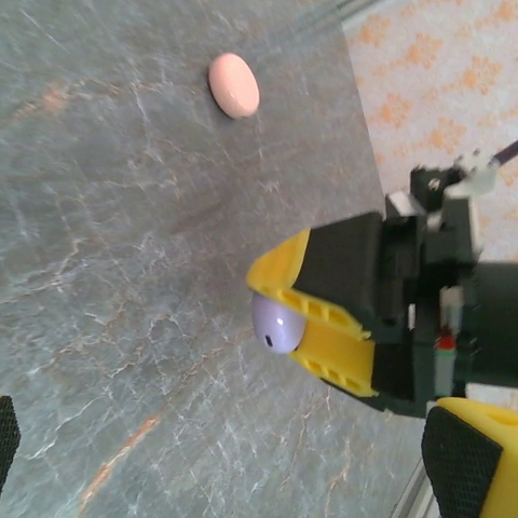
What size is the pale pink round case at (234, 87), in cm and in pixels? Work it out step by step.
Physical size ≈ 5.1 cm
Endpoints: (218, 55), (249, 117)
Size in pixels = √((249 − 218)² + (117 − 55)²) = 69 px
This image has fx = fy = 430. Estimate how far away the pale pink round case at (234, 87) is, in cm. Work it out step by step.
Distance from the camera = focal length × physical size ÷ size in pixels = 430 × 5.1 ÷ 69 = 31.8 cm
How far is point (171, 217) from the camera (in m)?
0.258
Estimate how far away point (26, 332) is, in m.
0.174
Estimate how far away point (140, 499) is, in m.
0.199
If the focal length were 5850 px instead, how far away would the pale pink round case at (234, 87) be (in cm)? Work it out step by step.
Distance from the camera = focal length × physical size ÷ size in pixels = 5850 × 5.1 ÷ 69 = 432.4 cm
